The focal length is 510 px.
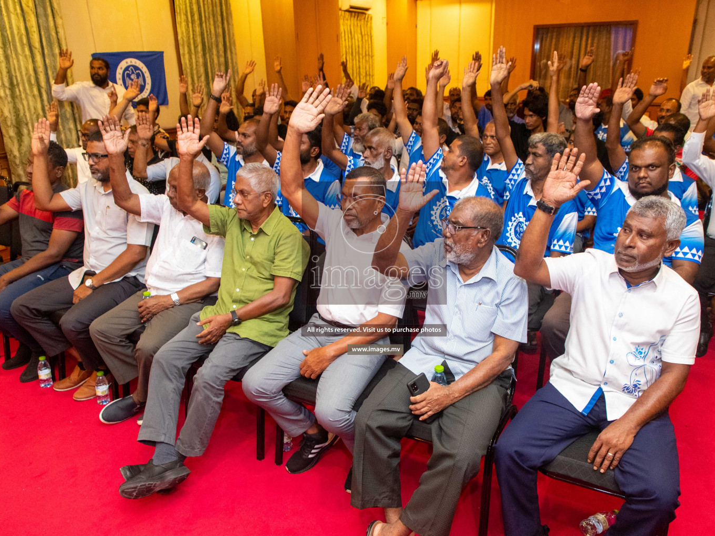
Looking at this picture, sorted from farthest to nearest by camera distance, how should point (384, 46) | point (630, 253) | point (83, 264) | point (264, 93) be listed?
point (384, 46) > point (264, 93) > point (83, 264) > point (630, 253)

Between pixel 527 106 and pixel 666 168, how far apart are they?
106 inches

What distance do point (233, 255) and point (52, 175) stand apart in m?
1.72

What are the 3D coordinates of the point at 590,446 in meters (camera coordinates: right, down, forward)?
(0.82, 0.63, 1.78)

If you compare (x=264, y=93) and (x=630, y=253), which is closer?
(x=630, y=253)

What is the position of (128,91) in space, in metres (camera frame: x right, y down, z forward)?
(-2.07, -1.59, 4.69)

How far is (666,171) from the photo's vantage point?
260 cm

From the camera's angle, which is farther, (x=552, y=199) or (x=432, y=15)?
(x=432, y=15)

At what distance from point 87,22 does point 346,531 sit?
6735 millimetres

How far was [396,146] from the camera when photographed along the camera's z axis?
4600 mm

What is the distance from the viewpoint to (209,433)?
2.35 m

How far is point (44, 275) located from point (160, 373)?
5.18ft

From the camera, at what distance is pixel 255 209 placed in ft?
8.28

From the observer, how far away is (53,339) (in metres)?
3.14

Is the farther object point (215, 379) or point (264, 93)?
point (264, 93)

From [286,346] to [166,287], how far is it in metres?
0.91

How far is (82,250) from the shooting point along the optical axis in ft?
11.7

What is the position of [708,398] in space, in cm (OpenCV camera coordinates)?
(194, 72, 276)

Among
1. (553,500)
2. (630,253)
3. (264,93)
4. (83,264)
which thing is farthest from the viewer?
(264,93)

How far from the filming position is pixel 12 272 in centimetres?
342

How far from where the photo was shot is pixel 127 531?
2.08 meters

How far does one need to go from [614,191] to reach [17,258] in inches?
164

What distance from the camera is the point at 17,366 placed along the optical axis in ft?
11.3
